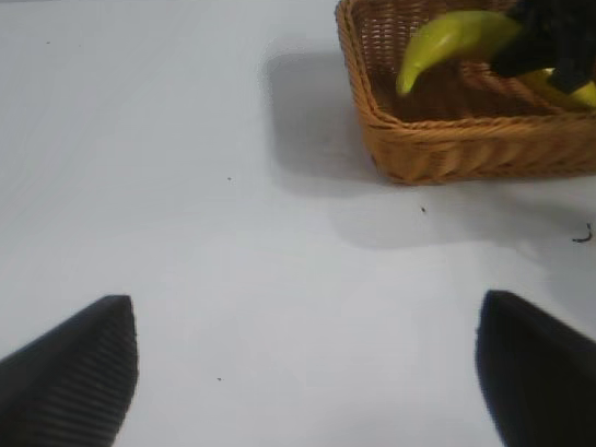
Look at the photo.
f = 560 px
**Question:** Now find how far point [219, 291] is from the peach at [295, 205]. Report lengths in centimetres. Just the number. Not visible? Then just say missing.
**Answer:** missing

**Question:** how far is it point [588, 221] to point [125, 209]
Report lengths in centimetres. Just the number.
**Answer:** 34.2

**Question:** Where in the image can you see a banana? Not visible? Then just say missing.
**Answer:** [454, 38]

